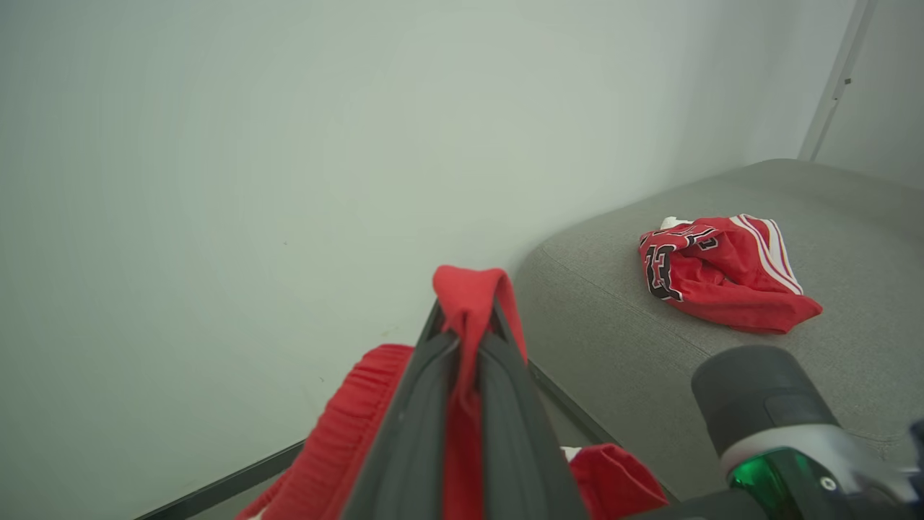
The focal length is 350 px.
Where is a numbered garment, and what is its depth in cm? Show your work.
Pixel: (717, 269)
Edge pixels: (648, 284), (791, 271)
Size in the image = sqrt((791 - 648)^2 + (284 - 271)^2) = 144 px
Physical size ≈ 18.3 cm
Distance from the camera = focal length * physical size / size in the image = 350 * 18.3 / 144 = 44.5 cm
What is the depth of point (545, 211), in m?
0.687
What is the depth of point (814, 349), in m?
0.380
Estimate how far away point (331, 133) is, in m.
0.423
